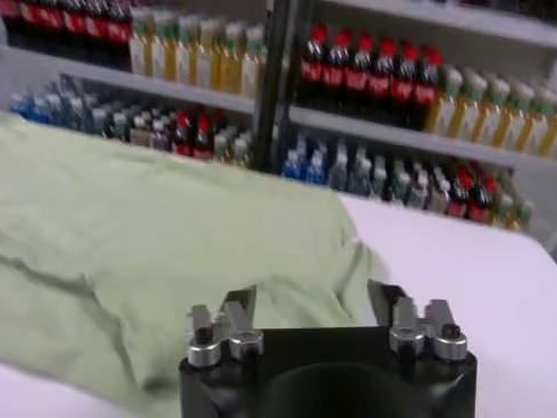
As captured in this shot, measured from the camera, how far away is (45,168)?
46.5cm

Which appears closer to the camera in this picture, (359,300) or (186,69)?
(359,300)

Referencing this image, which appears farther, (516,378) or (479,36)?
(479,36)

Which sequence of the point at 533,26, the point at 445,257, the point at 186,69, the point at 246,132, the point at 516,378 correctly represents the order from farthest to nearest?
the point at 246,132 → the point at 186,69 → the point at 533,26 → the point at 445,257 → the point at 516,378

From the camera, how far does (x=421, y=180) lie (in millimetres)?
1218

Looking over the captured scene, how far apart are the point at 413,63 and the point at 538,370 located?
101.3cm

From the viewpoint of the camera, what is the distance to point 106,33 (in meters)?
1.22

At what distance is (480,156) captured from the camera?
115.5cm

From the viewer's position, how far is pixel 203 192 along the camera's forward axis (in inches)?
18.26

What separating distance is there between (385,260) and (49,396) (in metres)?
0.30

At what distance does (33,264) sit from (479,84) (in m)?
1.18

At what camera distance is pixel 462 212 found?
1.21m

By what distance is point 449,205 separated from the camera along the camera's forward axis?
1.22 metres

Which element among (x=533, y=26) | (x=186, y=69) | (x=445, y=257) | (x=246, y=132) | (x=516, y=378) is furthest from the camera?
(x=246, y=132)

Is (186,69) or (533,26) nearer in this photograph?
(533,26)

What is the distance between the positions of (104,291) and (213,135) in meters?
1.06

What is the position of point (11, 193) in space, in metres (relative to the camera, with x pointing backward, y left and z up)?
(-0.407, 0.274, 0.016)

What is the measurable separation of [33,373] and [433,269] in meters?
0.35

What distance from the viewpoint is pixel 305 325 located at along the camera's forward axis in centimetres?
29.8

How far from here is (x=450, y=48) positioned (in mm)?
1339

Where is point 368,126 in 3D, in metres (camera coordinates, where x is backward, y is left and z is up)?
(-1.153, -0.279, 0.255)

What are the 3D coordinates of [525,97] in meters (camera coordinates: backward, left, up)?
(-1.063, -0.735, 0.332)

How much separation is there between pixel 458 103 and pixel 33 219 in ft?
3.67
